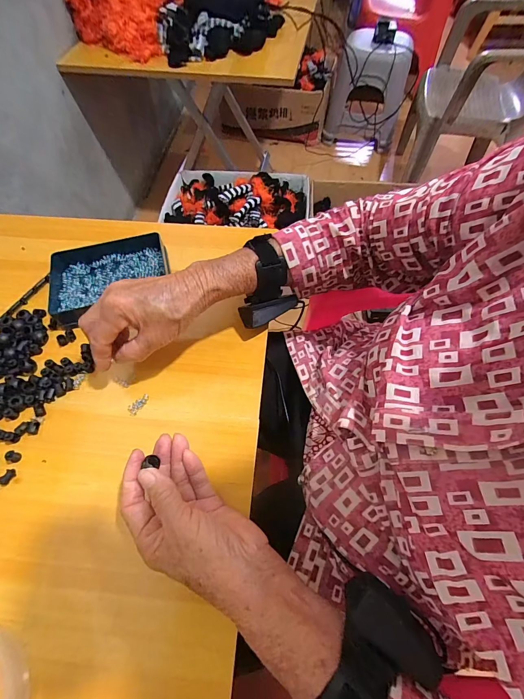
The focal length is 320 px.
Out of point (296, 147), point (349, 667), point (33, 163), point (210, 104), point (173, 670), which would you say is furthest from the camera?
point (296, 147)

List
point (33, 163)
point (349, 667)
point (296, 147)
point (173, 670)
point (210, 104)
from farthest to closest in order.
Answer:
1. point (296, 147)
2. point (210, 104)
3. point (33, 163)
4. point (173, 670)
5. point (349, 667)

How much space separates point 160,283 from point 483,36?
2795mm

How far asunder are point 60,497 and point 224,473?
0.529ft

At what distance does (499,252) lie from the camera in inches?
8.67

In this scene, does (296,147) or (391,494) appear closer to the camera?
(391,494)

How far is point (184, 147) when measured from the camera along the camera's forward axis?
1.67 m

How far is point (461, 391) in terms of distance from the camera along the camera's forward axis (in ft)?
0.75

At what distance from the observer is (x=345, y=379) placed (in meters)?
0.35

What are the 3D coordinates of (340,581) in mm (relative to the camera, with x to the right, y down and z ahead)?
(79, 233, 323)

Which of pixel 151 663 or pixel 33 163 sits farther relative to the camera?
pixel 33 163

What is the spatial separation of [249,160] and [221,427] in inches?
59.15

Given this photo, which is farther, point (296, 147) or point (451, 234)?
point (296, 147)

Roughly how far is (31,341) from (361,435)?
1.287ft

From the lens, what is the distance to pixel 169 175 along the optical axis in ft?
4.88

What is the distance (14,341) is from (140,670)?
0.36m

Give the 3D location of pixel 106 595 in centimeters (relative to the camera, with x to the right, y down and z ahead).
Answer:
(-13.4, 21.2, 27.8)

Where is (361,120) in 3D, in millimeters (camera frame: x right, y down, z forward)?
(437, -1003, 1407)

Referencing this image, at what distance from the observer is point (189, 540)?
0.753 ft

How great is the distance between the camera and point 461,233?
0.26 meters

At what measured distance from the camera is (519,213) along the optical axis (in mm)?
205

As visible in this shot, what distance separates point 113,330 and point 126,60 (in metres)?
0.88

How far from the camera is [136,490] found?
0.28 m
